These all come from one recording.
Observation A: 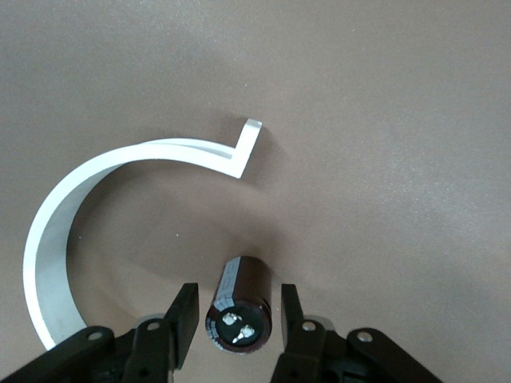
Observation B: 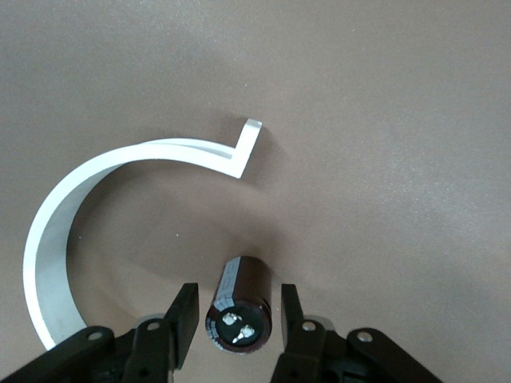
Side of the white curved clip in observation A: left.
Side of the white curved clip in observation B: left.
